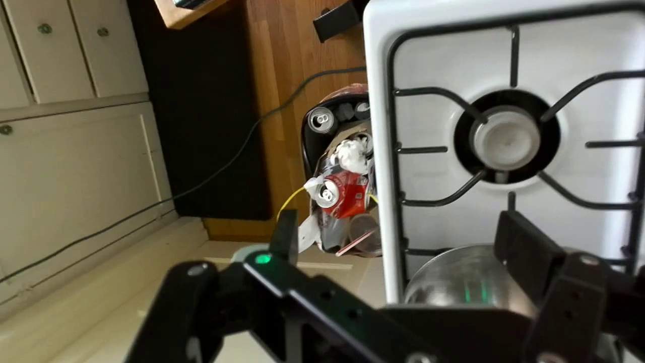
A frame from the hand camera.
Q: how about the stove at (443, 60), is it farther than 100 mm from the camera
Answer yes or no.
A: Yes.
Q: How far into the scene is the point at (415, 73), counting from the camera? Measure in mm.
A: 373 mm.
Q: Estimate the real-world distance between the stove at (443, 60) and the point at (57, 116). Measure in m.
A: 1.393 m.
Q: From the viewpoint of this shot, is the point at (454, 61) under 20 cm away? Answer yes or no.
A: No.
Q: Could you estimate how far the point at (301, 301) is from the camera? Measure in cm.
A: 8.9 cm.
